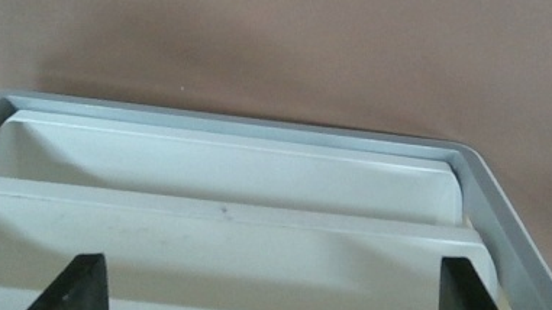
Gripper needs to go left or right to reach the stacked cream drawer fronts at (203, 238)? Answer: left
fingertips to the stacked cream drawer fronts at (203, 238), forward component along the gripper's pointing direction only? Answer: roughly 8.7 cm
